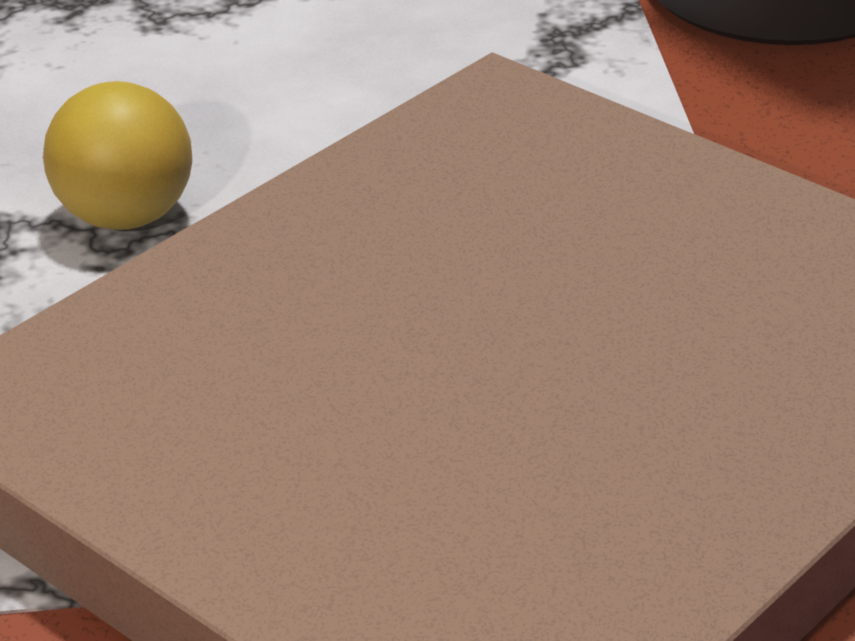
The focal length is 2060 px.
The distance from the camera to the ball at (117, 155) is 601 millimetres.
How much farther the spot at (290, 189) is than the spot at (574, 441) from the camera: 96 millimetres.
In this photo, of the spot at (205, 113) and the spot at (747, 304), the one closer to the camera is the spot at (747, 304).
